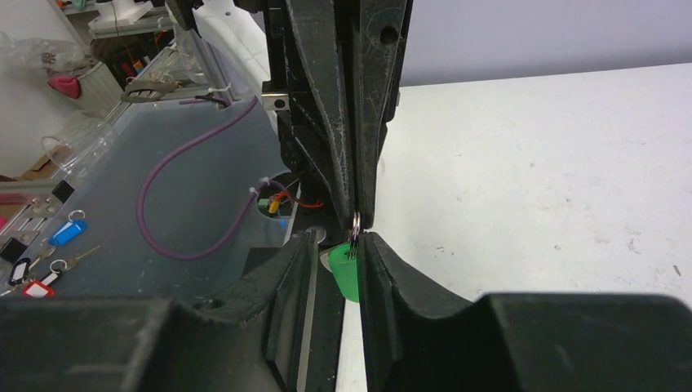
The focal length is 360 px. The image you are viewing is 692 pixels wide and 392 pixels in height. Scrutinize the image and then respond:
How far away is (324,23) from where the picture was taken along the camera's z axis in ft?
0.472

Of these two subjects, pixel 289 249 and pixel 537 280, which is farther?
pixel 537 280

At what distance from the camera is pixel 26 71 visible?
6.666 feet

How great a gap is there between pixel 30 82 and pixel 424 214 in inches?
102.58

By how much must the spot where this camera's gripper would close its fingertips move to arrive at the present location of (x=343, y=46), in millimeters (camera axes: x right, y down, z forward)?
(3, -84, 5)

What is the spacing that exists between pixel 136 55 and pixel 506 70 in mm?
1220

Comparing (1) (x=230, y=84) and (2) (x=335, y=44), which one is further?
(1) (x=230, y=84)

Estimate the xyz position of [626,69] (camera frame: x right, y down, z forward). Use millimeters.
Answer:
(488, -218, 603)

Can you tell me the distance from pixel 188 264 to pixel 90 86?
2.270 m

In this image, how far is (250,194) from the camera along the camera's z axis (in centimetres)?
53.3

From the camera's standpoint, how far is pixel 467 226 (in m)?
0.442

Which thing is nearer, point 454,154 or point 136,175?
point 454,154

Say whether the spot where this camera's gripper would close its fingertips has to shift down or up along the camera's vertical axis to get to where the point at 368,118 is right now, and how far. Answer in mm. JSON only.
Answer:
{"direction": "up", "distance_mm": 51}

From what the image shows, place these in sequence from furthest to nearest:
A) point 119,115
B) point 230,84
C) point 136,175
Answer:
point 119,115, point 230,84, point 136,175

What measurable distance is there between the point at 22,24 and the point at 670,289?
9.304ft

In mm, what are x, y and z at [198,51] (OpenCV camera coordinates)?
(-284, -283, 691)

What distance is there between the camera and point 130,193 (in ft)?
1.927

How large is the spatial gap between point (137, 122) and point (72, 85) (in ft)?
6.239

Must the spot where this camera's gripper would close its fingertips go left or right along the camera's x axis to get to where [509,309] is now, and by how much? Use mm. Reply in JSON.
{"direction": "right", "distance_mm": 18}

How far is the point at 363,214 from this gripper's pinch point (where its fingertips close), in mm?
16

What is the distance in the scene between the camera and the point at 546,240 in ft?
1.348

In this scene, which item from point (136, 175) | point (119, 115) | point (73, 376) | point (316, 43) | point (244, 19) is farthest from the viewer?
point (119, 115)

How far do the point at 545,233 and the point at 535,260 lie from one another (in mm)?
42

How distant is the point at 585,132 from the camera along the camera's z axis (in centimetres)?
51.8

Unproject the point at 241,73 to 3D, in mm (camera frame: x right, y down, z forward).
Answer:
(-134, -160, 461)

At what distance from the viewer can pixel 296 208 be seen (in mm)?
500

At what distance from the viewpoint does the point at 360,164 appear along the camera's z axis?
151mm
